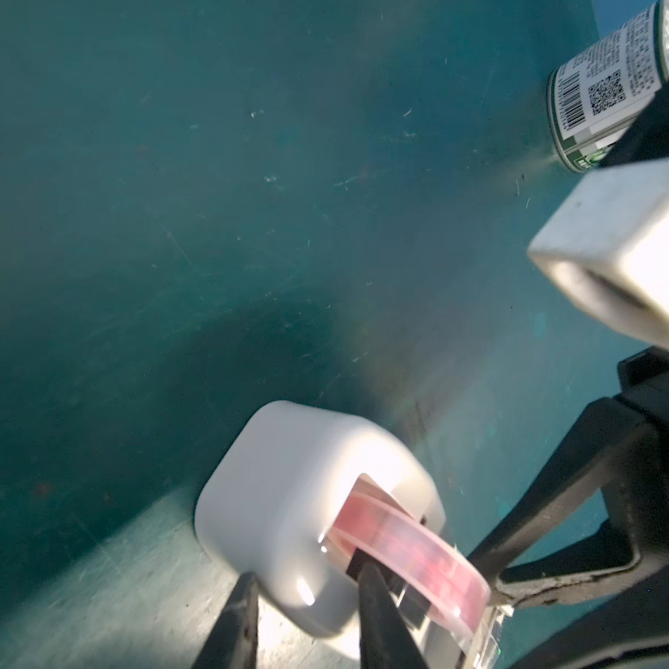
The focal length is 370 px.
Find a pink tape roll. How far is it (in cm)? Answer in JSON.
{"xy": [372, 526], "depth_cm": 9.6}
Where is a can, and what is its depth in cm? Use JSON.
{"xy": [602, 87], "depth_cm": 23.1}
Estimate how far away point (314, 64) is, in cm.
15.0
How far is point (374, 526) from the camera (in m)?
0.096
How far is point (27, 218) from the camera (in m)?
0.098
